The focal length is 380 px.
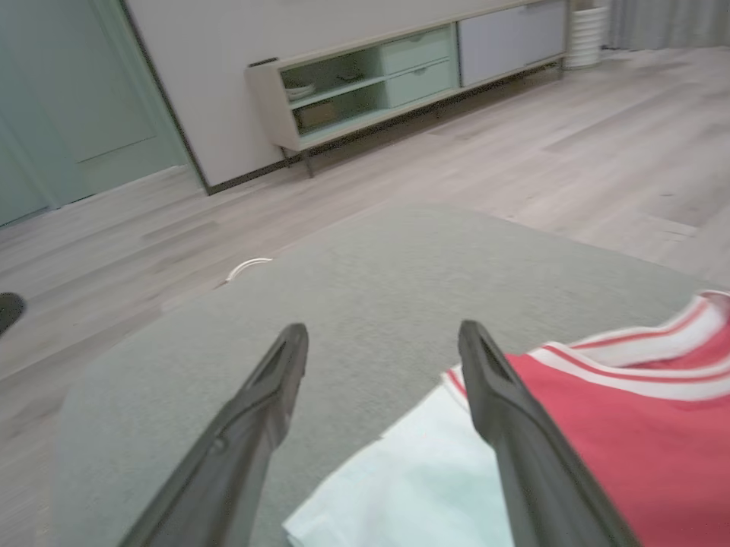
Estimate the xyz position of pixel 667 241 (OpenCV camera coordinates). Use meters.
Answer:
(0.755, -0.082, 0.906)

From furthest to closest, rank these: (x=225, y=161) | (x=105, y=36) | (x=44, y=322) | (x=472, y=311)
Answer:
(x=105, y=36), (x=225, y=161), (x=44, y=322), (x=472, y=311)

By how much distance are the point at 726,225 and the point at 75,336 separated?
1.879 meters

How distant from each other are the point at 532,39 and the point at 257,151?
5.687 ft

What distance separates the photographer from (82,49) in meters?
2.310

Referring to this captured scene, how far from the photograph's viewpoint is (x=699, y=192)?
1054 mm

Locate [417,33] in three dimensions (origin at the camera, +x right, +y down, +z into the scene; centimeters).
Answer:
(25.6, -117.3, 190.2)

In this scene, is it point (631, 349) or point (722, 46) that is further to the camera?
point (722, 46)

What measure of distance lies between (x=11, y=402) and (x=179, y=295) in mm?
515

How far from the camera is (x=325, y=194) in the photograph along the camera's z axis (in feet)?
5.618

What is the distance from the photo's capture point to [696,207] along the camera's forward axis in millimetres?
995

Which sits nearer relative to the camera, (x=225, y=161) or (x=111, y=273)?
(x=111, y=273)

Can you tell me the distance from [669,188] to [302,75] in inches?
67.19

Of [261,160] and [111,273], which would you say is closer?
[111,273]

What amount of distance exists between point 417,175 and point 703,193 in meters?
0.984

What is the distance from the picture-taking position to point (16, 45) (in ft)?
7.027

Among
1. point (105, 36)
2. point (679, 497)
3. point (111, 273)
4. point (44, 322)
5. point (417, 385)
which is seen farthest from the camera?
point (105, 36)

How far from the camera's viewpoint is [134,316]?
3.924 ft

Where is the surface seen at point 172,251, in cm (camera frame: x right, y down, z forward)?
(-78.4, -8.6, 155.9)

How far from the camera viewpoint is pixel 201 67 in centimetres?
181.8

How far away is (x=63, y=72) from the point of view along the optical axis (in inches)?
90.57

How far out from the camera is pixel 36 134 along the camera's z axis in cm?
233.6

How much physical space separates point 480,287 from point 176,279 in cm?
126.8
